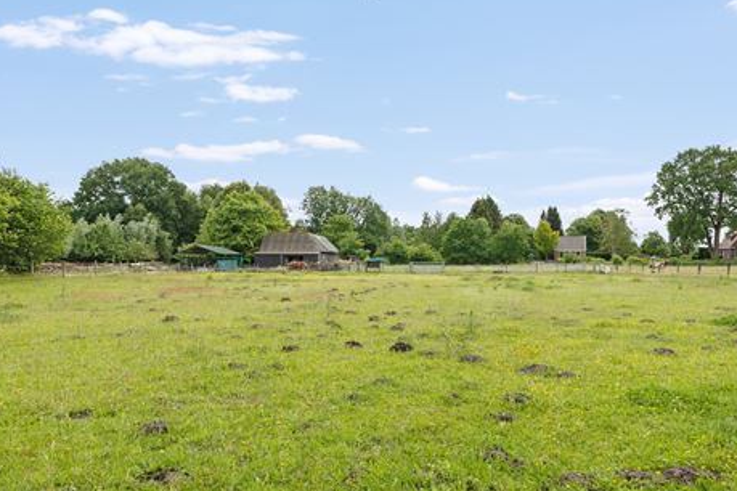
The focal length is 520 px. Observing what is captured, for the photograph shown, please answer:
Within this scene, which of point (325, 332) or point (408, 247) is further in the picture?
point (408, 247)

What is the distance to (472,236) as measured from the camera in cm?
7511

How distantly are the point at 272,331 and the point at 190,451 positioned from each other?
7.98 metres

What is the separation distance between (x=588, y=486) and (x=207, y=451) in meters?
3.81

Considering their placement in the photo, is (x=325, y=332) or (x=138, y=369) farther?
(x=325, y=332)

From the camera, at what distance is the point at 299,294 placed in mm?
26126

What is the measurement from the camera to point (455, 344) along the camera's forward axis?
11.2 metres

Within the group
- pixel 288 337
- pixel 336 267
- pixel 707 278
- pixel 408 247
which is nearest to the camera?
pixel 288 337

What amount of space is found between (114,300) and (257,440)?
1897cm

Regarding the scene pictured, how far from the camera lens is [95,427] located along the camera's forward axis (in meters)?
6.41

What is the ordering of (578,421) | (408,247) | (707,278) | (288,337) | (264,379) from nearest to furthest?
(578,421), (264,379), (288,337), (707,278), (408,247)

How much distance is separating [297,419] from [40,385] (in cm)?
456

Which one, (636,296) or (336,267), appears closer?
(636,296)

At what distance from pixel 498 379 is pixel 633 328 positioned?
6624 mm

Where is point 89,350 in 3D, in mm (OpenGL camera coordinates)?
(-5687, -2206, -11224)

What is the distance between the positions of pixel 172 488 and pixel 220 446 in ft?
3.26

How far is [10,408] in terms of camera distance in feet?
23.8

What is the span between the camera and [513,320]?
14803mm

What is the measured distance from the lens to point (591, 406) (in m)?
6.53

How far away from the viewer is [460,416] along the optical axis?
6405 mm

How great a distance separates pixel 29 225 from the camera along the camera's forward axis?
137ft

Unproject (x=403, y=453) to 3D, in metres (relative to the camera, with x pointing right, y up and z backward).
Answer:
(0.39, -2.18, -5.29)

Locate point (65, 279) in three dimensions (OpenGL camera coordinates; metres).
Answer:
(-20.55, -2.49, -37.65)
